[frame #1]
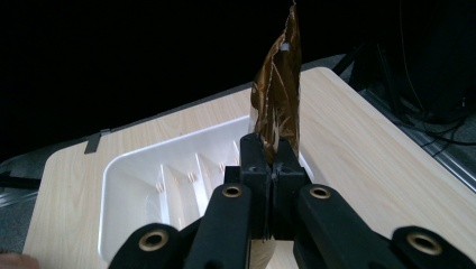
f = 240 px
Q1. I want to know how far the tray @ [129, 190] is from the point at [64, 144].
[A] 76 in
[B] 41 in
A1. [B]

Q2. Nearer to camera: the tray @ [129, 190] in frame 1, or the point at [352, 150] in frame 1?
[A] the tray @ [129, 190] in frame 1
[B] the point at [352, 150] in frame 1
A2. [A]

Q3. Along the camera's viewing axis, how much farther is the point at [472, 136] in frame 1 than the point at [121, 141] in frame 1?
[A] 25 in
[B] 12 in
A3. [A]

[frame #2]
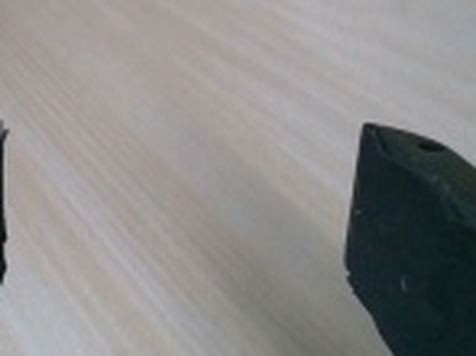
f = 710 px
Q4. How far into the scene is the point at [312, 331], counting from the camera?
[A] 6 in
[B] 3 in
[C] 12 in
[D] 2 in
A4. [A]

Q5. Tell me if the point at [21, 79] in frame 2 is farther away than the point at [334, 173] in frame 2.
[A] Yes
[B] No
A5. [A]

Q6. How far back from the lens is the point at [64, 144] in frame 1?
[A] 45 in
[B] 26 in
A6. [A]

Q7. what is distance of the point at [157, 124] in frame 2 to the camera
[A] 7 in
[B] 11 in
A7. [A]

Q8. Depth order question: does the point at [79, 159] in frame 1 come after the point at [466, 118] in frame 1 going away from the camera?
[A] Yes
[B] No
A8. [B]

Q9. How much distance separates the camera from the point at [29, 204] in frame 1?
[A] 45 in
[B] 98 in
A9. [A]

